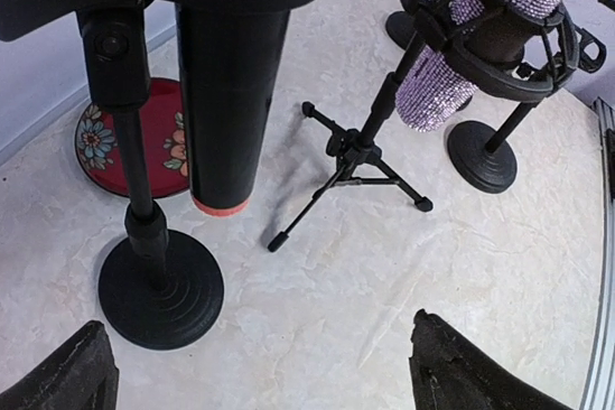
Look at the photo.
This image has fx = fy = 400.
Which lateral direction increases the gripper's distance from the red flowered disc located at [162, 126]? right
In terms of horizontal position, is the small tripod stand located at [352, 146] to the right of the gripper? yes
